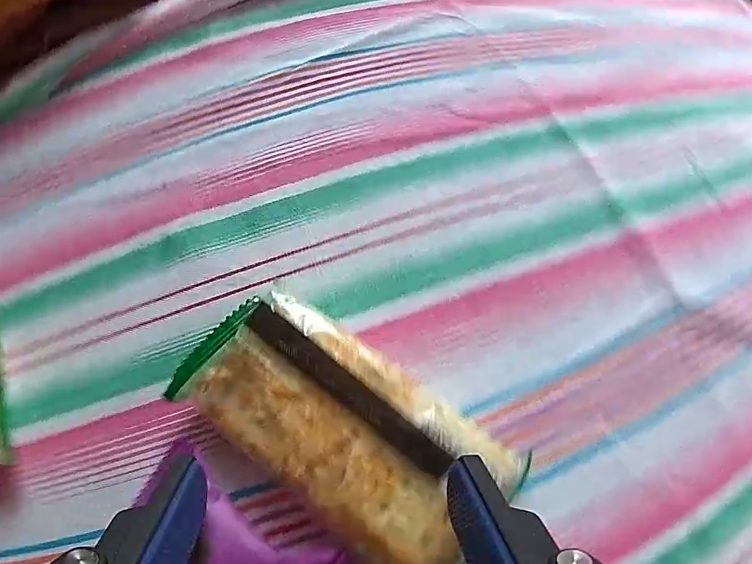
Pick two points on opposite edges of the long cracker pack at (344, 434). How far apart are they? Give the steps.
Real size: about 4.9 cm
Endpoints: (298, 495), (398, 365)
Size in the image = sqrt((398 - 298)^2 + (495 - 365)^2) = 164 px
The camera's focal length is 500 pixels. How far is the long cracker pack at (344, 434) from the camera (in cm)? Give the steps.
Depth = focal length * real size / size in the image = 500 * 4.9 / 164 = 14.9 cm
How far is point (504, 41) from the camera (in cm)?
22.7
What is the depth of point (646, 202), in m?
0.186
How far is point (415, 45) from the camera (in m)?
0.226
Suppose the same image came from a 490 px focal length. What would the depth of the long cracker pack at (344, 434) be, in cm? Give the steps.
Depth = focal length * real size / size in the image = 490 * 4.9 / 164 = 14.6 cm
